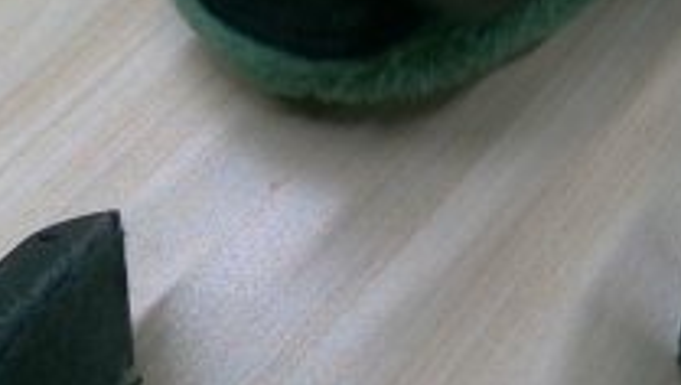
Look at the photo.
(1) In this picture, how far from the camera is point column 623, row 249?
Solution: about 10.9cm
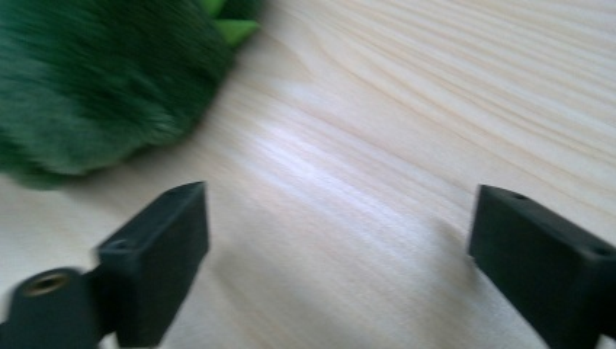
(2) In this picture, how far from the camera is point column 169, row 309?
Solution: about 6.8cm
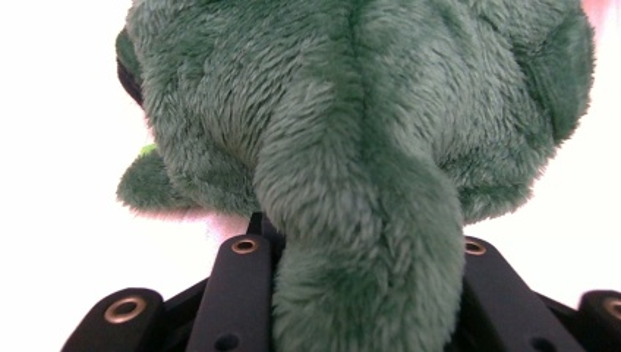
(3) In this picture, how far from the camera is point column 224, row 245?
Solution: about 7.9cm
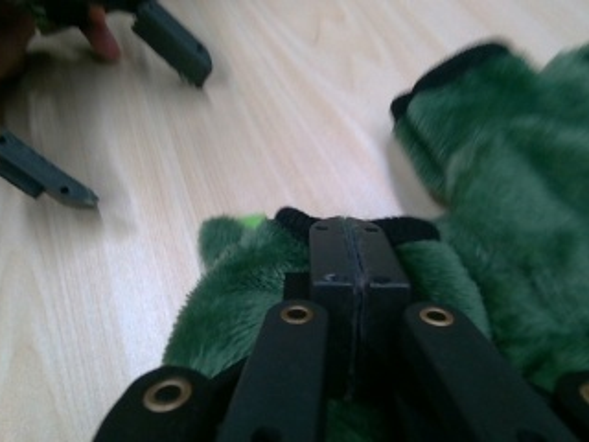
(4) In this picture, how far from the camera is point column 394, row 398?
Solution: about 7.5cm
